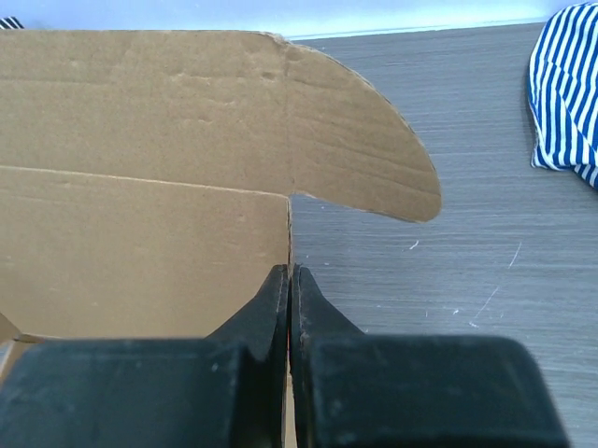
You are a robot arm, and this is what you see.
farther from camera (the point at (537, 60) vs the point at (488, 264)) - The point at (537, 60)
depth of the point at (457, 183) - 15.1 in
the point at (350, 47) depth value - 19.4 in
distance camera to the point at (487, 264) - 13.5 in
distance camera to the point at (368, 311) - 13.5 in
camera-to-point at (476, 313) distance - 12.9 in
